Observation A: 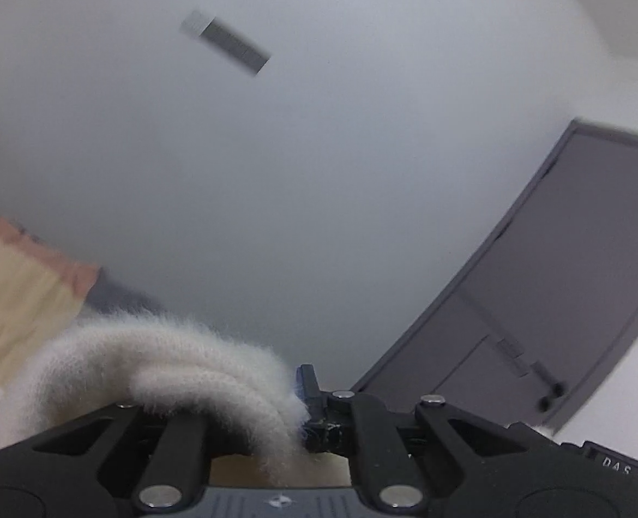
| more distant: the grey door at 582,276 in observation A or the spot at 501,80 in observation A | The spot at 501,80 in observation A. |
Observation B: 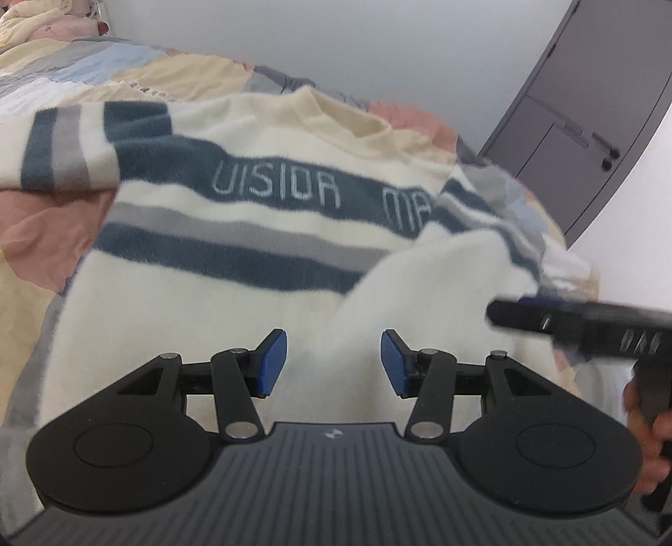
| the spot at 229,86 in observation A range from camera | 1.4 metres. |
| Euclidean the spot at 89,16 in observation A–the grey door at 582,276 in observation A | 2.1 metres. |
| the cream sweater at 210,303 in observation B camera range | 0.2 metres. |
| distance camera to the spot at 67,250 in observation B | 0.2 metres. |
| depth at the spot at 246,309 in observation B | 0.2 metres. |
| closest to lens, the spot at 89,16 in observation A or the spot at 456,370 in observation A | The spot at 89,16 in observation A. |
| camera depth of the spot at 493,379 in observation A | 1.4 metres. |
